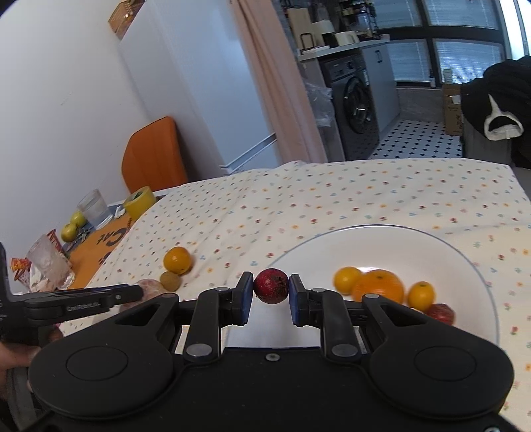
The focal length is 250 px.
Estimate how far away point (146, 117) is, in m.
1.174
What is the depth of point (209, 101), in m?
0.885
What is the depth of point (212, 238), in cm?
35.0
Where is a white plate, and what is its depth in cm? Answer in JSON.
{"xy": [382, 246], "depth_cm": 20.9}
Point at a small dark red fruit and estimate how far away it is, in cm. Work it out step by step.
Position in the image: (271, 286)
Endpoints: (271, 268), (271, 304)
Span in pixels = 304 - 268 = 36 px
True span ≈ 2.0 cm
Depth = focal length × true span / span in pixels = 250 × 2.0 / 36 = 13.9 cm
